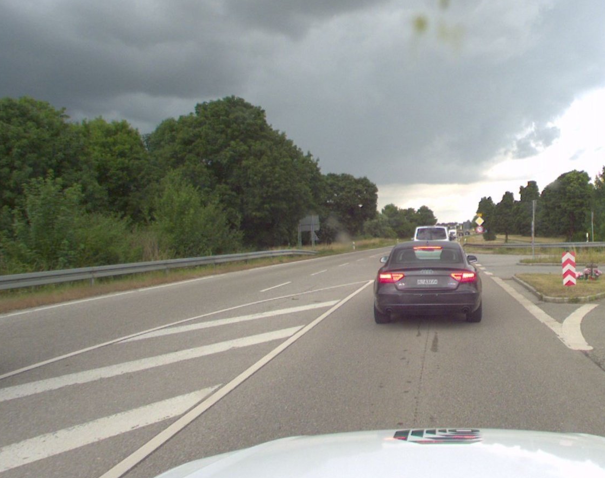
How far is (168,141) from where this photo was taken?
45246 mm

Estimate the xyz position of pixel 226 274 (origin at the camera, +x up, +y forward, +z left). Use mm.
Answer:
(-1428, 23184, 2865)

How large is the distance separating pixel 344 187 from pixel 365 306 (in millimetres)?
60761

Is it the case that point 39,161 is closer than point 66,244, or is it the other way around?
point 66,244

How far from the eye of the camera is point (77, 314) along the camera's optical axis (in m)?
11.9

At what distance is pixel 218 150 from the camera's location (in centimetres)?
3992

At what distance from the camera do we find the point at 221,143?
1552 inches

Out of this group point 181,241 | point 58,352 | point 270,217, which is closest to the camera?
point 58,352

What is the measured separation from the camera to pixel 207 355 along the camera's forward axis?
7.29m

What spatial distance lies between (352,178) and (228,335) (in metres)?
65.4

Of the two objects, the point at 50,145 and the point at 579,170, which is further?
the point at 579,170

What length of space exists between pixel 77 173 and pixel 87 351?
98.6 ft

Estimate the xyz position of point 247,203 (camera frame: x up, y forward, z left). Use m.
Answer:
(2.46, 38.68, 3.42)

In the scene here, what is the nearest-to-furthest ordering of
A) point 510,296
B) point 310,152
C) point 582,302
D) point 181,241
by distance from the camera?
point 582,302 → point 510,296 → point 181,241 → point 310,152

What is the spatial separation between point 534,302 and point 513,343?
4.19m

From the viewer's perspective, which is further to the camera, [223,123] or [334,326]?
[223,123]

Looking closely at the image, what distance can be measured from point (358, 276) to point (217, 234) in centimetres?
1062

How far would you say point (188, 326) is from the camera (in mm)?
9691

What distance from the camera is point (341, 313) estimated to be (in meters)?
10.2

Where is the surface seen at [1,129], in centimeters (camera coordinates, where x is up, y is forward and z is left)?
(595, 3339, 1568)

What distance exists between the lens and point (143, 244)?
2491 cm

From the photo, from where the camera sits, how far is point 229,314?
36.0 feet

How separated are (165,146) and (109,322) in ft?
118
